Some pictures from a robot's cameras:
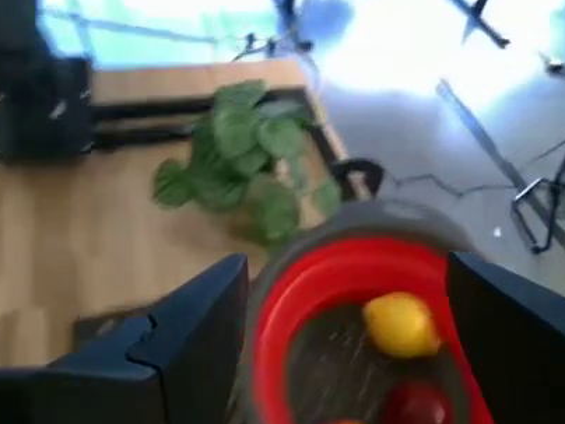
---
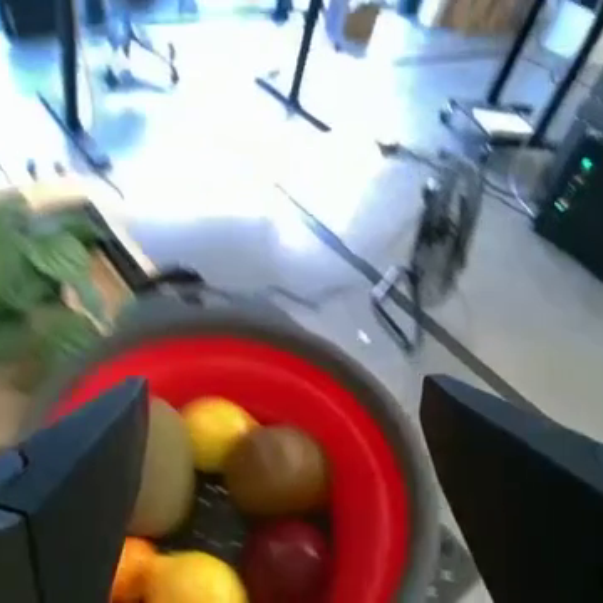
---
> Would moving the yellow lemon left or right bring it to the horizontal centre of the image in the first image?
Left.
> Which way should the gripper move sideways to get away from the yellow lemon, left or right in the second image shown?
Right.
